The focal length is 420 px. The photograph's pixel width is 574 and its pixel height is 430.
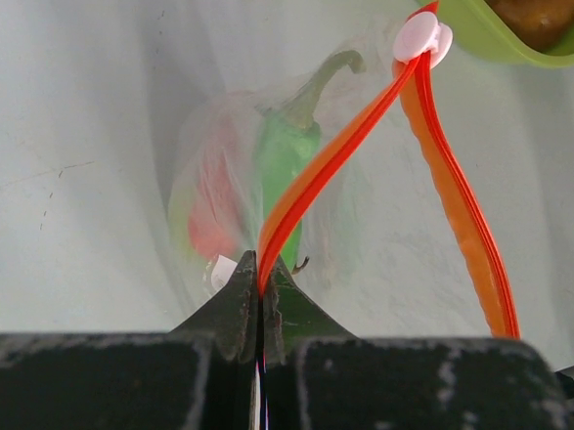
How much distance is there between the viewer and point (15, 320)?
33.2cm

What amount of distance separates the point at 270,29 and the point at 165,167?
0.150 meters

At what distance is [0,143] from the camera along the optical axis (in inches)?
12.62

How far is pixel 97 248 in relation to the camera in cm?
34.2

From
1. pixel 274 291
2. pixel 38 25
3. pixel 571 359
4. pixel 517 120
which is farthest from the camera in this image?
pixel 571 359

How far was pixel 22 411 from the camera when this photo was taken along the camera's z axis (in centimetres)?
3.0

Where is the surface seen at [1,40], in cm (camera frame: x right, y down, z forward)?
(-22.5, -13.7, 31.6)

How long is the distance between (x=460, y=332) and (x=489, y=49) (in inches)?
10.42

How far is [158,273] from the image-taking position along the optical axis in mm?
355

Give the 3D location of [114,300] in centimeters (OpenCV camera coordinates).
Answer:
(-14.5, 7.2, 34.8)

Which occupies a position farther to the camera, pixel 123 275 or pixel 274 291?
pixel 123 275

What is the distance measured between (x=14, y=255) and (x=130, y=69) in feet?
0.584

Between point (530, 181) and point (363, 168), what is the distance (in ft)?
0.584

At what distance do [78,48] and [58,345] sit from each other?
14.26 inches

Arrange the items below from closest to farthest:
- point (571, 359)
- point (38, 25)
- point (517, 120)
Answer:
point (38, 25) < point (517, 120) < point (571, 359)

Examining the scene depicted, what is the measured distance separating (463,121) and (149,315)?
1.115 feet

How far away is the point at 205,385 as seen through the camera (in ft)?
0.115

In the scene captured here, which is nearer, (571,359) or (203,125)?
(203,125)

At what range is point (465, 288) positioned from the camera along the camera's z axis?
0.421m

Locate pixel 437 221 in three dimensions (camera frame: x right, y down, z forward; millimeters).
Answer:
(144, 6, 410)

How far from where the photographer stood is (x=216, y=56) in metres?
0.353

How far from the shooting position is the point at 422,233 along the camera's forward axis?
407 mm

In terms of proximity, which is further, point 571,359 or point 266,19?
point 571,359
